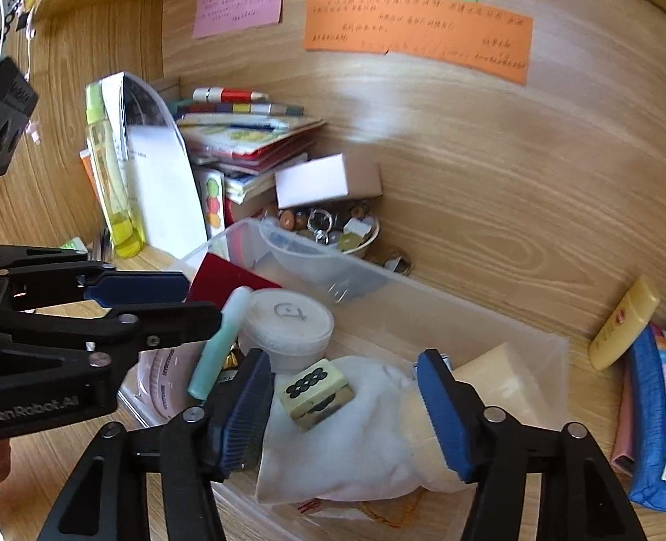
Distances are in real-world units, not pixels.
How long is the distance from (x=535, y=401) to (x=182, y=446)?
131mm

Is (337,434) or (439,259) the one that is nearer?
(337,434)

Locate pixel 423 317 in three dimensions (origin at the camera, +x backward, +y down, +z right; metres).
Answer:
(-0.193, 0.031, 0.060)

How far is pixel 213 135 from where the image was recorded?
0.23m

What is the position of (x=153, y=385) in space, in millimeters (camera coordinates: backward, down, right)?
(-137, 63, -101)

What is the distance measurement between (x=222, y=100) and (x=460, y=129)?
243 mm

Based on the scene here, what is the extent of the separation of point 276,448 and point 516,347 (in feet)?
0.51

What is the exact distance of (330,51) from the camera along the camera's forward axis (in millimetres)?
234

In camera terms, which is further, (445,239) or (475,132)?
(445,239)

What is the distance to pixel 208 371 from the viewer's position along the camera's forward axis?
0.503 feet

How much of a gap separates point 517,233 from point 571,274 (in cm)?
7.2

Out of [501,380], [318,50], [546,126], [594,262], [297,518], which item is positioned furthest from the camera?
[318,50]

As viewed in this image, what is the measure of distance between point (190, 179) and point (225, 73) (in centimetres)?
18.0

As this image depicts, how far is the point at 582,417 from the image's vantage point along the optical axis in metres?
0.17

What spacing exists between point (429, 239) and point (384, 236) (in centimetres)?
4.8

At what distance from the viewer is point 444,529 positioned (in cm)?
12.1

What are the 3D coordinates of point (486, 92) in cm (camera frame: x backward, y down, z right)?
(-19.2, -14.8, 12.4)

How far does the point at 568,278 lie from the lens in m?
0.23

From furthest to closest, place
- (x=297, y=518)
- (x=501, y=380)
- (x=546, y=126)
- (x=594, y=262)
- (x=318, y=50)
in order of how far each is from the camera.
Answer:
(x=318, y=50)
(x=594, y=262)
(x=546, y=126)
(x=297, y=518)
(x=501, y=380)

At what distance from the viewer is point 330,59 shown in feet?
0.79

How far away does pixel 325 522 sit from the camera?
12.8cm

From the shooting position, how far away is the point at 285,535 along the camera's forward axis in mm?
121

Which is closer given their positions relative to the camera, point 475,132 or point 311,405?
point 311,405
